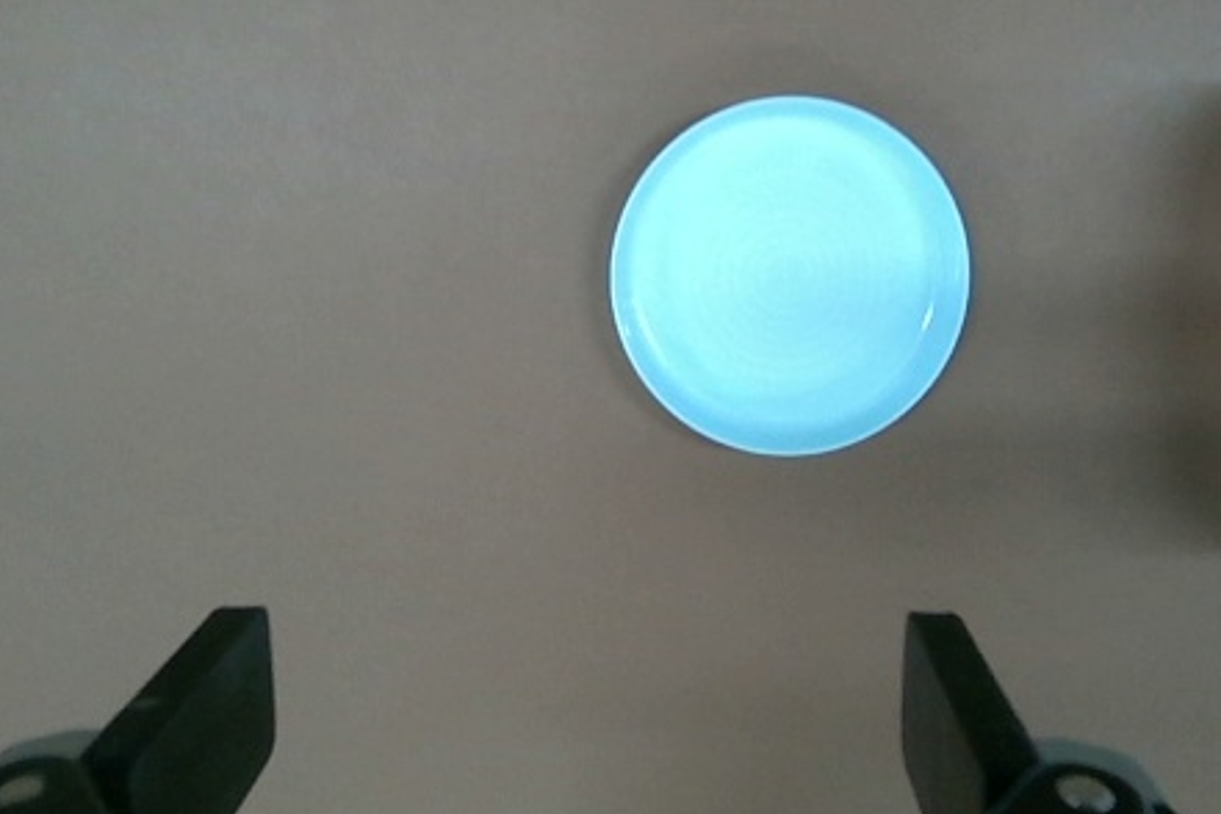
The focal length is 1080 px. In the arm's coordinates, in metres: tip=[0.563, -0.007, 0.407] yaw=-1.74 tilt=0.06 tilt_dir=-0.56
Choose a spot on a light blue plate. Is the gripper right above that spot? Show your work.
Light blue plate: pixel (790, 275)
Spot straight below the gripper: (619, 359)
Gap right in the image ≈ 0.091 m
Gap up in the image ≈ 0.043 m
Image right, in the arm's axes = (cos(yaw), sin(yaw)) = (cos(-1.74), sin(-1.74)) = (-0.168, -0.986)
Image up, in the arm's axes = (-sin(yaw), cos(yaw)) = (0.986, -0.168)
Move = gap right × image right + gap up × image up = 0.091 × (-0.168, -0.986) + 0.043 × (0.986, -0.168) = (0.027, -0.097) m
New position = tip + move = (0.563, -0.007) + (0.027, -0.097) = (0.590, -0.104) m
Distance to move = √(0.027² + (-0.097)²) = 0.101 m
Lined up (within 0.02 m)? 0.101 ≥ 0.02, so no
